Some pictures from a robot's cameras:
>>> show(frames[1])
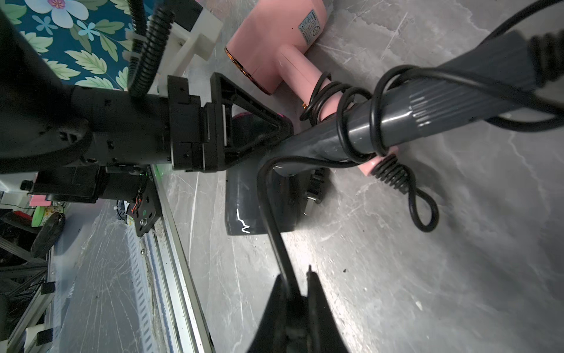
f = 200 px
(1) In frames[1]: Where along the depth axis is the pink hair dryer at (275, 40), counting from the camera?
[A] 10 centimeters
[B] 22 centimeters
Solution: [B]
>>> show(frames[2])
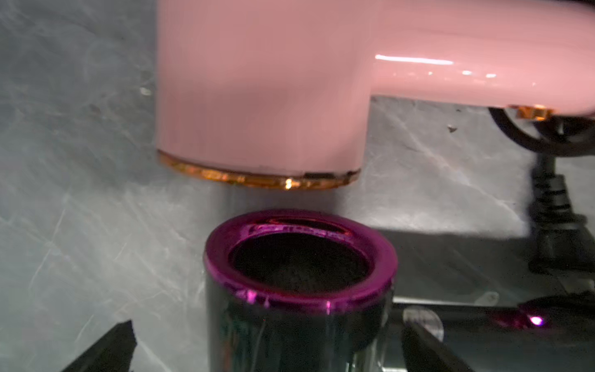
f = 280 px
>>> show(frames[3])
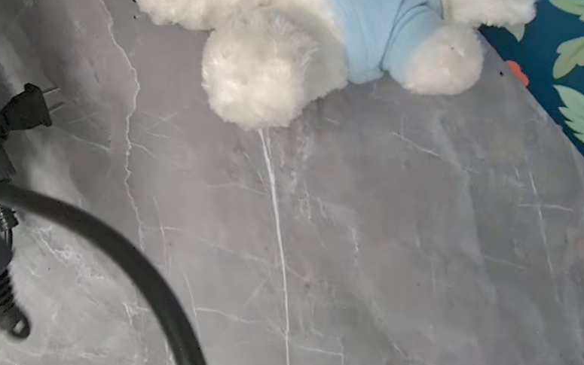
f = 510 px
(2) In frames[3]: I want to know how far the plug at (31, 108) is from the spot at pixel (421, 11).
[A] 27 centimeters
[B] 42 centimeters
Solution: [A]
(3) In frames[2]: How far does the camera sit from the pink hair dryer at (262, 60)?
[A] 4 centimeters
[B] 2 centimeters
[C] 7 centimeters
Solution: [C]
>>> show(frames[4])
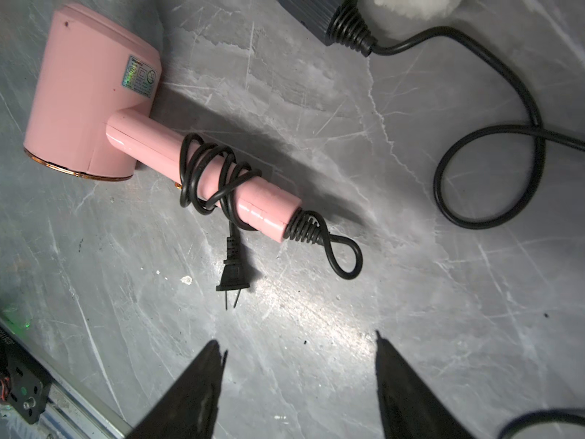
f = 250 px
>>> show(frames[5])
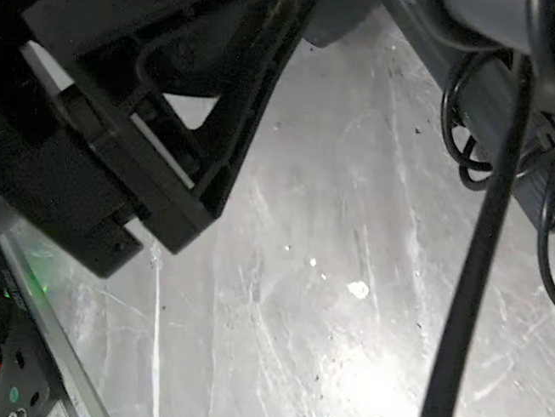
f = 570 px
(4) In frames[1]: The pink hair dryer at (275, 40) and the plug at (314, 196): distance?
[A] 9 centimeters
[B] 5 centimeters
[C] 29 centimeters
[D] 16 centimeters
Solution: [D]
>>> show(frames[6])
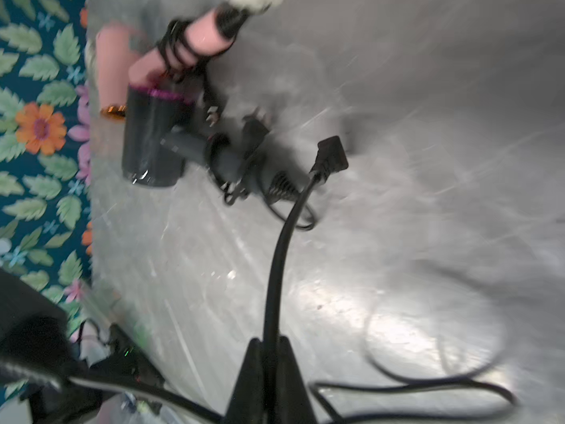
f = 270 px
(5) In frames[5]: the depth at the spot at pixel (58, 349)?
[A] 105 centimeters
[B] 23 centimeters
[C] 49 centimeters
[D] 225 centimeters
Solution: [C]
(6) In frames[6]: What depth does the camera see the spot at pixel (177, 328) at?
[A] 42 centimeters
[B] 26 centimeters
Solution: [A]
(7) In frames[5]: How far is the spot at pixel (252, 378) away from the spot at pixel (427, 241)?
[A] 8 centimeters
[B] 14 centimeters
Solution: [B]
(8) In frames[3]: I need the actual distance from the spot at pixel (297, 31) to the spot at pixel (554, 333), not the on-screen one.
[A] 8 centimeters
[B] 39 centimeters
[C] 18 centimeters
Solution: [B]
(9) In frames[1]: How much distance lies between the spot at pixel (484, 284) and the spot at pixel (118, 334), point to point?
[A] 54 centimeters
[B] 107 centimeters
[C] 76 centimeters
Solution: [A]
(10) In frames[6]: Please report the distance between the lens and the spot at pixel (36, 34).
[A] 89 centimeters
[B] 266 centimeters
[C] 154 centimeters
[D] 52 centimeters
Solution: [D]
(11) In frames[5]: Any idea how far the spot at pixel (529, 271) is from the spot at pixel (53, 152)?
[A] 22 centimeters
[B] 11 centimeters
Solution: [A]
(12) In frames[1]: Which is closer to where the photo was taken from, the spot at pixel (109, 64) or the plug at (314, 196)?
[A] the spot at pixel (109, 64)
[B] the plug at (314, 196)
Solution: [B]
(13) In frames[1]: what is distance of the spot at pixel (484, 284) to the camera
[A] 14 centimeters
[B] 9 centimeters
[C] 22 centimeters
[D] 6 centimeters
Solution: [A]
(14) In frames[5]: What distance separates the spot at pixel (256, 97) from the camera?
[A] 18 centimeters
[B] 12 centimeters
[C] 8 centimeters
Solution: [A]
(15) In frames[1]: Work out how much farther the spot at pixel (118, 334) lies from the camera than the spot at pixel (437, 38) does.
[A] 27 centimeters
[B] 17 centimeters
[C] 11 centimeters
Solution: [B]
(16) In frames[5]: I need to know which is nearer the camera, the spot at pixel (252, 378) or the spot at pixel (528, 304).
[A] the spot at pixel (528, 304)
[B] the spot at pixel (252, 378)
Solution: [A]
